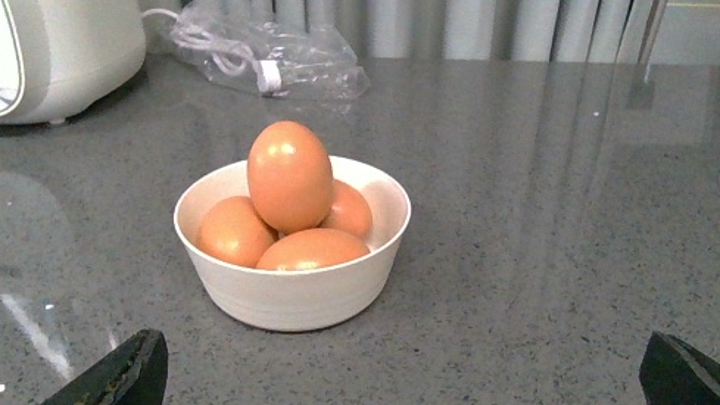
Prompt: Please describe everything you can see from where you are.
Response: A white bowl holding brown eggs sits on a speckled, dark grey glossy surface. Behind it are a clear plastic bag with a white cable and part of a rounded white object at the left, with a pale ridged backdrop further back. Two dark gripper tips show at the lower corners.

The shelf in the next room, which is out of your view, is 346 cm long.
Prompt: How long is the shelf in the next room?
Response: 346 cm.

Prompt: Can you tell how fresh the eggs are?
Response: No, I can't tell their freshness from a photo.

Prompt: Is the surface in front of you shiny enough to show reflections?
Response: Yes, light and blurred reflections show on the glossy dark surface.

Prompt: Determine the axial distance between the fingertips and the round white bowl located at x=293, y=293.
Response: About 13.2 centimetres

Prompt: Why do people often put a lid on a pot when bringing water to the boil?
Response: A lid keeps heat in, so the water boils sooner.

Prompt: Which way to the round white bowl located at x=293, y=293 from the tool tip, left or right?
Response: Left

